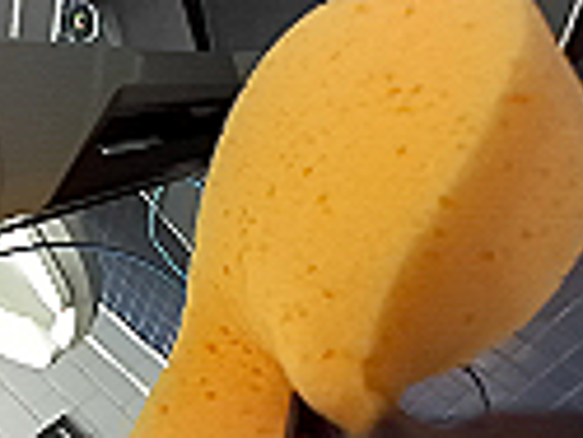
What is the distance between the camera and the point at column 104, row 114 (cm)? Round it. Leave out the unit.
20
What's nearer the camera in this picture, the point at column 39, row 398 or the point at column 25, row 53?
point at column 25, row 53
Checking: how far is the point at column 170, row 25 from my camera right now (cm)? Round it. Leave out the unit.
54
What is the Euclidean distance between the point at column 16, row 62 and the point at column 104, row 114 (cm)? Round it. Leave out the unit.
4
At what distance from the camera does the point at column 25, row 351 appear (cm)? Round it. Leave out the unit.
68
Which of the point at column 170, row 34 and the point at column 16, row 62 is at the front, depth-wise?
point at column 16, row 62
